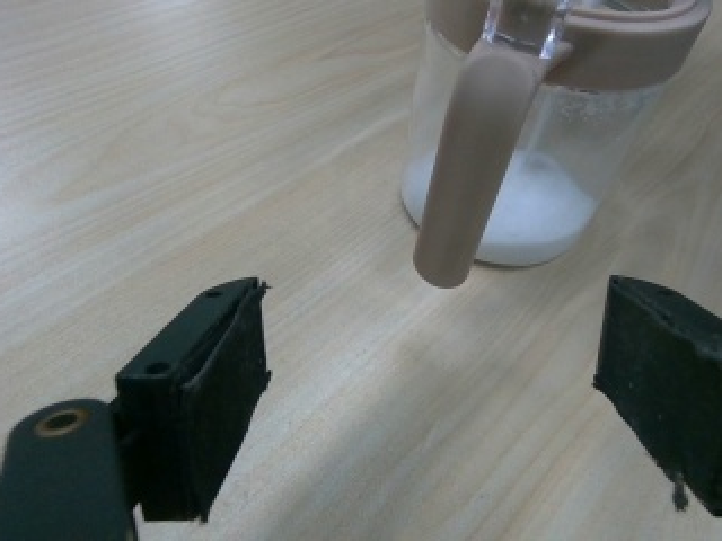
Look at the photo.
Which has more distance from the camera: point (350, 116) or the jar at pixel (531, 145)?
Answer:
point (350, 116)
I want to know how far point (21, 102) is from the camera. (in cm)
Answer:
23.2 cm
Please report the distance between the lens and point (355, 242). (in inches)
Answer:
7.5 in
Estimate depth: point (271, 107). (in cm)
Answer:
24.4 cm
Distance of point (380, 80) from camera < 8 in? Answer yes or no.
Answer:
no
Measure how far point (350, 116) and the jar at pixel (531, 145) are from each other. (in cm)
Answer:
12.2 cm
